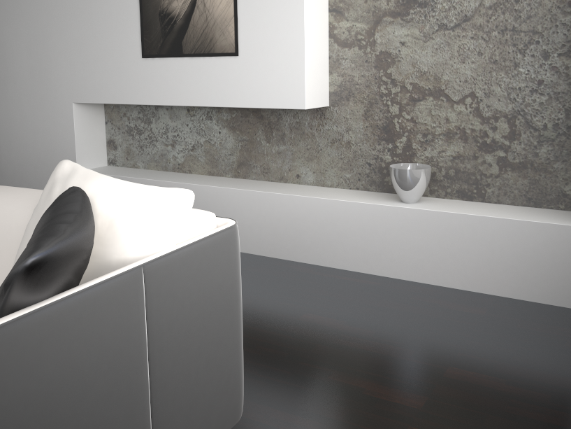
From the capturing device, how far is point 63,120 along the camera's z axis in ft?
14.2

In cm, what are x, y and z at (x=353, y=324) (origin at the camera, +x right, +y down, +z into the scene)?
(29, 47, 272)

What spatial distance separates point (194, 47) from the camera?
3.61 meters

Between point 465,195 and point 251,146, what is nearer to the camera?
point 465,195

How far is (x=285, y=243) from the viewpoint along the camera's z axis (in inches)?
141

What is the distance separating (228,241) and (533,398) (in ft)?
3.88

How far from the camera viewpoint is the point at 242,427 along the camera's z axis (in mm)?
1994

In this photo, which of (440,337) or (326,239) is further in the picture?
(326,239)

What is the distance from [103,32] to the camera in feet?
13.0

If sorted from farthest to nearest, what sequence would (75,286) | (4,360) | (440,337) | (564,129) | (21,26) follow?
1. (21,26)
2. (564,129)
3. (440,337)
4. (75,286)
5. (4,360)

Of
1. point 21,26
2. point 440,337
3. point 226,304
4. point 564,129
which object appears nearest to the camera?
point 226,304

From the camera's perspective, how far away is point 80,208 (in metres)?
1.44

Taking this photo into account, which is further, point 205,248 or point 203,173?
point 203,173

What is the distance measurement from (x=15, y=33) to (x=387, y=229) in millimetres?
3105

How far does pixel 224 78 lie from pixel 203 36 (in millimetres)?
287

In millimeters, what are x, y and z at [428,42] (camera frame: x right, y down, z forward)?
(758, -907, 3170)

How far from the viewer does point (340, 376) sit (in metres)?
2.29

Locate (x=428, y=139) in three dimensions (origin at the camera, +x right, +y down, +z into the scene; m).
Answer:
(0.77, -0.40, 3.29)

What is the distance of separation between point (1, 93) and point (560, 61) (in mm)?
3905

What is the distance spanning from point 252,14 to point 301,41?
35 cm

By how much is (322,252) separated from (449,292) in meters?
0.74

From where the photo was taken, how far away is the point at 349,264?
3.39m

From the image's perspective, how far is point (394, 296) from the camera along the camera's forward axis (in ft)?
9.92
